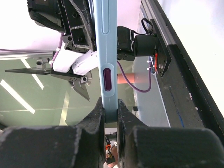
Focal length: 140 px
What is the distance that the fingertips are from the case at pixel 105,38? Tell me briefly.
Answer: About 7.8 cm straight-line.
